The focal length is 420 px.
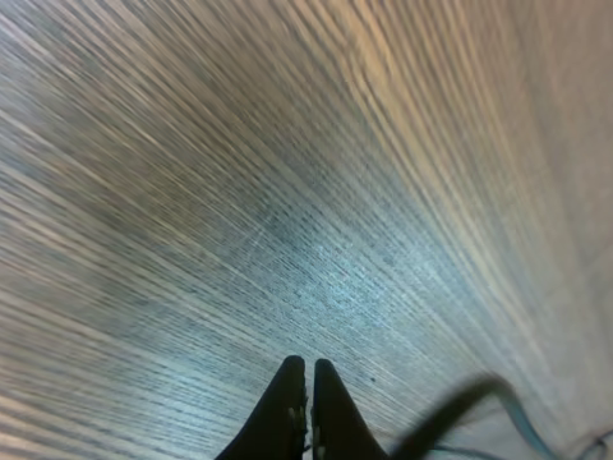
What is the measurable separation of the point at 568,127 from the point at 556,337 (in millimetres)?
129

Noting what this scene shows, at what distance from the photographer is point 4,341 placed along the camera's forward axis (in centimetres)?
10.3

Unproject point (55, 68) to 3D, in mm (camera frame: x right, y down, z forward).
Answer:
(-49, -32, 81)

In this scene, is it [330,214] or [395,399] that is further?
[395,399]

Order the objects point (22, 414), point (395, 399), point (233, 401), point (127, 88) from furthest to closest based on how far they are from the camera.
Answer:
point (395, 399), point (233, 401), point (22, 414), point (127, 88)

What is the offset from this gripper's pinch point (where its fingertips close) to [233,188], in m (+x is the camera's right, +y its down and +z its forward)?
(-0.019, -0.045, 0.013)

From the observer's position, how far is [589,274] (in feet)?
0.67

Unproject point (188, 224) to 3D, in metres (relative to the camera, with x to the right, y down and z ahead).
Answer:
(-0.030, -0.001, 0.108)

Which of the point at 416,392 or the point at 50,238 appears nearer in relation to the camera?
the point at 50,238

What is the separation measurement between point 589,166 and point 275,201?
0.13m

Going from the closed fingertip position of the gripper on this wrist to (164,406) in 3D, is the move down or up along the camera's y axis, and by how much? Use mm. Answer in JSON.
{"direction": "down", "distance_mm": 23}

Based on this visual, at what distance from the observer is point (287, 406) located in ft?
0.23

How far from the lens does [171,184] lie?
101 millimetres

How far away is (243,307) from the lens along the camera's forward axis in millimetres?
127

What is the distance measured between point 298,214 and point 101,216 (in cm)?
5.1

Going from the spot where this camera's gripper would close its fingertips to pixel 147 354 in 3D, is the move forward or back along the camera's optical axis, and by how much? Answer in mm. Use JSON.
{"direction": "forward", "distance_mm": 26}

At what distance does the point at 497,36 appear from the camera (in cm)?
11.8

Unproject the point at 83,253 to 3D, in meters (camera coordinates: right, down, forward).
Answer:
(-0.054, 0.006, 0.100)

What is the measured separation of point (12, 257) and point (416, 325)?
136mm

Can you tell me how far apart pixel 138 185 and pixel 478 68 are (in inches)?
3.93

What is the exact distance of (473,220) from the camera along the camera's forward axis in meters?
0.15

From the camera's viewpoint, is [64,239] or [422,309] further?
[422,309]

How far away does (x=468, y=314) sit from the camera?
177 millimetres

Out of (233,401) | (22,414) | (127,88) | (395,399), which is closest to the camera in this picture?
(127,88)

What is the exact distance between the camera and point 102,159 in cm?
9.2

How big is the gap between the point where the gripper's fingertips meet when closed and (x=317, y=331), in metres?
0.05

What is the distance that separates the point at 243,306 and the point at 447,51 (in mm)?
94
